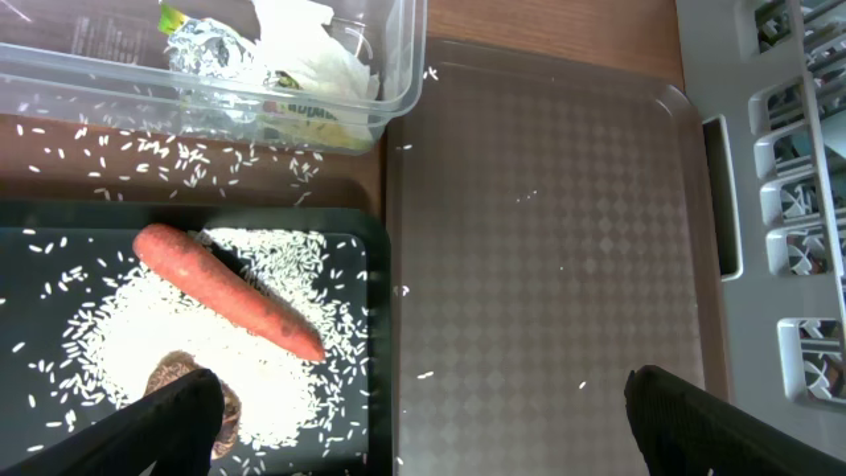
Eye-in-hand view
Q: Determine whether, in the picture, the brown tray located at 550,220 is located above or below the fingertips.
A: above
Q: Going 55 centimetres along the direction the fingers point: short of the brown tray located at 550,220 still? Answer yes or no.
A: no
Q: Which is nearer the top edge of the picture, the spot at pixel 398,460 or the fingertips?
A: the fingertips
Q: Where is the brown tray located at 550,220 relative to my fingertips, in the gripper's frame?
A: 10.3 centimetres right, 7.1 centimetres down, 25.6 centimetres forward
